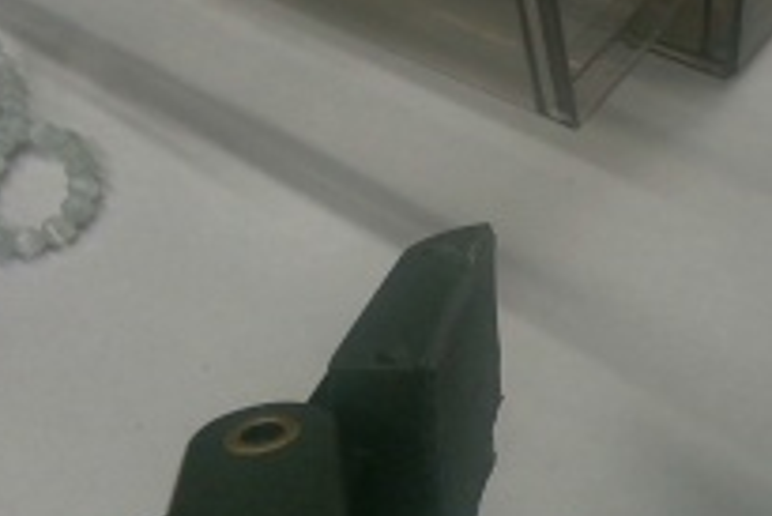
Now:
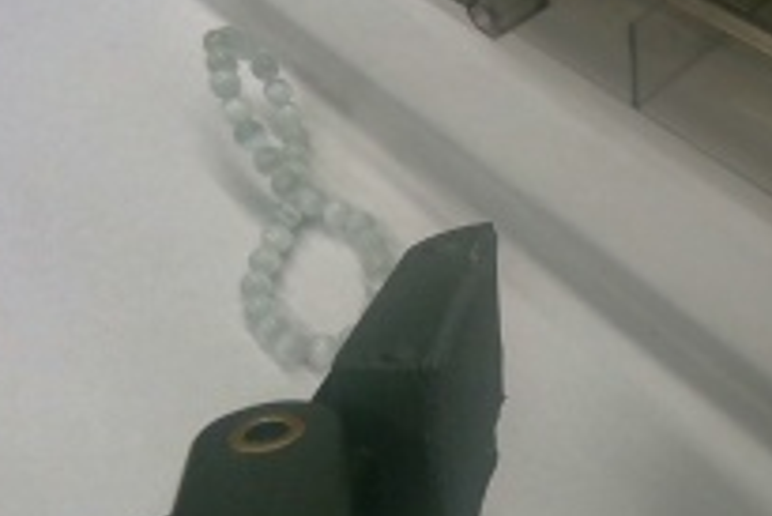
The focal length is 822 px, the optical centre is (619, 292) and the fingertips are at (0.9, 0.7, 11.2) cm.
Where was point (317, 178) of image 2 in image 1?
[30, 113]
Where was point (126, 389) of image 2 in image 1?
out of view
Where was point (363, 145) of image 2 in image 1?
[77, 83]
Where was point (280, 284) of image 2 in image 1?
out of view
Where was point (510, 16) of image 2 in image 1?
out of view
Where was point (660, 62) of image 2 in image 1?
out of view
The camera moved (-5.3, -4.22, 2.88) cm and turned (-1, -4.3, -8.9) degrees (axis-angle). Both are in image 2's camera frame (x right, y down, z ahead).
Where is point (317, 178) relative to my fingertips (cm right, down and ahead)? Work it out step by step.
Same point in image 1: (30, 113)
Lens distortion: small
Corrected for the turn = (30, 113) rotated by (1, 4.3, 8.9) degrees = (150, 26)
Disparity in x = 150 - 317 = -167 px
Pixels from centre = 150 - 619 = -469 px
Depth = (focal length × move right - pixels from centre × move ahead) / disparity = (822 × (-5.3) - (-469) × 2.88) / (-167) = (-4356.6 - (-1350.72)) / (-167) = -3005.88 / (-167) = 18.0 cm
Right of the camera = (x - centre x) × depth / focal length = (317 - 619) × 18.0 / 822 = -6.6 cm
Down from the camera = (y - centre y) × depth / focal length = (178 - 292) × 18.0 / 822 = -2.5 cm
From the fingertips = (right, down, depth) - fingertips = (-6.6, -2.5, 18.0) - (0.9, 0.7, 11.2) = (-7.5, -3.2, 6.8) cm
Between the fingers? no
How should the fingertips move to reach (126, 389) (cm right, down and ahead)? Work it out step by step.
Same point in image 1: out of view, so can't triangulate
Estimated depth ≈ 14.8 cm
Right of the camera = (x - centre x) × depth / focal length = (126 - 619) × 14.8 / 822 = -8.9 cm
Down from the camera = (y - centre y) × depth / focal length = (389 - 292) × 14.8 / 822 = 1.7 cm
From the fingertips = (right, down, depth) - fingertips = (-8.9, 1.7, 14.8) - (0.9, 0.7, 11.2) = (-9.8, 1.0, 3.6) cm
Between the fingers? no
